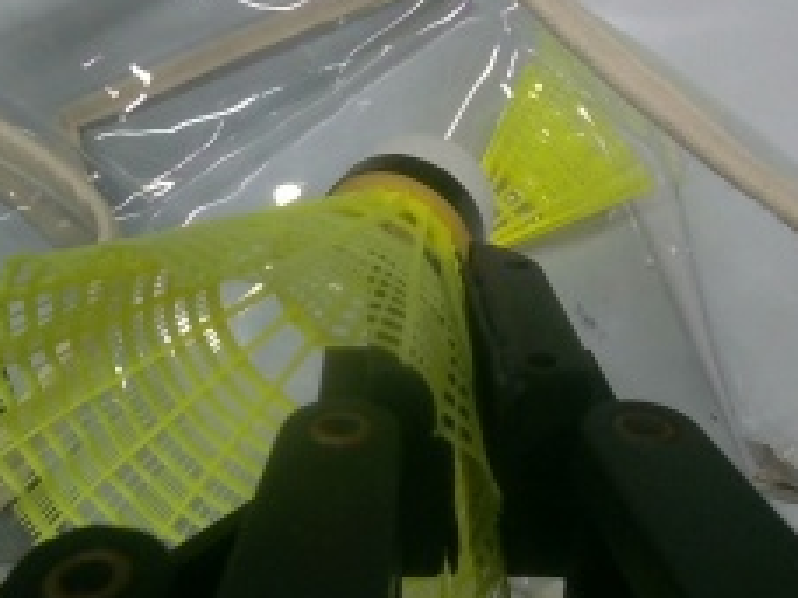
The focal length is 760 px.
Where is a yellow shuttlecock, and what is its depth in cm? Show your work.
Location: (561, 166)
Edge pixels: (518, 87), (576, 222)
Size in the image = sqrt((576 - 518)^2 + (222 - 87)^2) = 147 px
Physical size: about 6.0 cm
Distance = focal length * physical size / size in the image = 760 * 6.0 / 147 = 31.0 cm
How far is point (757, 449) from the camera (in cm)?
29.8
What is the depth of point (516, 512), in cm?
8.0
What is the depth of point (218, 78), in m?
0.303
